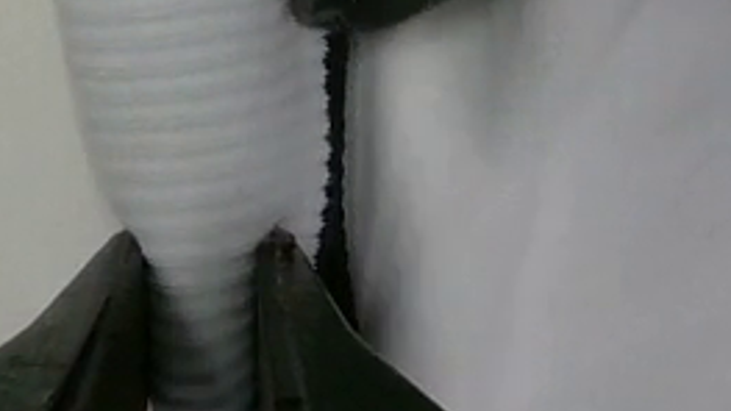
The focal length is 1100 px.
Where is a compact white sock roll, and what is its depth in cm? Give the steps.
Location: (198, 76)
Edges: (98, 175), (325, 134)
Size in the image = √((325 − 98)² + (175 − 134)²) = 231 px
Physical size ≈ 2.9 cm
Depth = focal length × physical size ÷ size in the image = 1100 × 2.9 ÷ 231 = 13.8 cm
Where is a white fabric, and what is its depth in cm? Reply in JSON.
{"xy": [679, 201], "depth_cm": 16.1}
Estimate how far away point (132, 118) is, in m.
0.130
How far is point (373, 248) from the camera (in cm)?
16.6
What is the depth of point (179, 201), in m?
0.132
